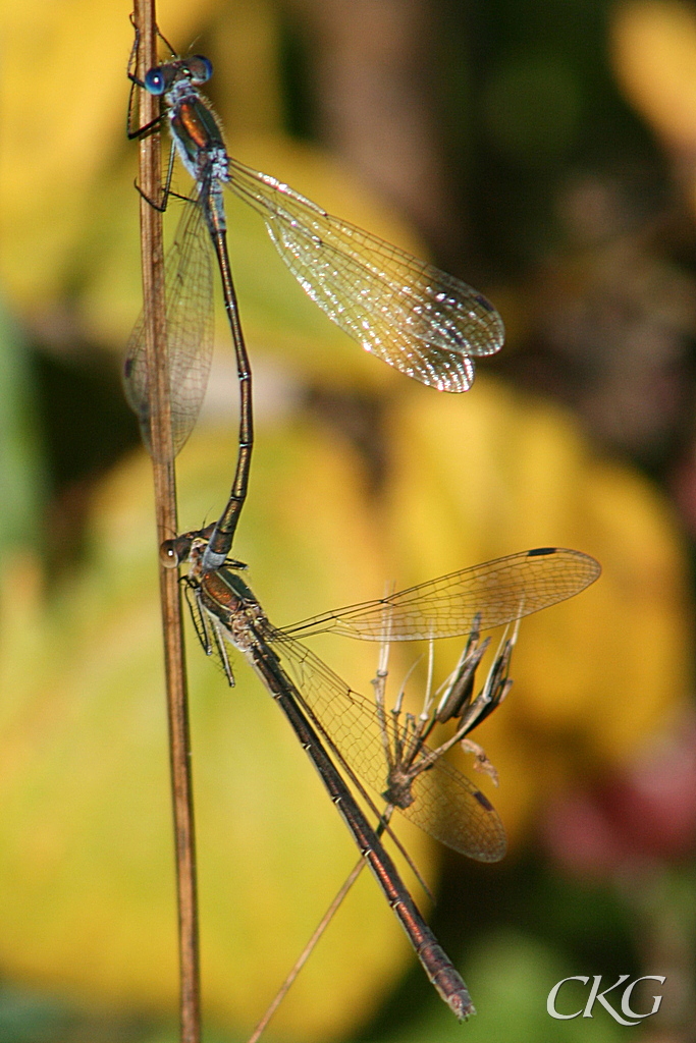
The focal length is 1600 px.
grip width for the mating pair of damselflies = 2.9 cm
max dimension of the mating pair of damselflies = 6.9 cm
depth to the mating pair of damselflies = 10.5 cm
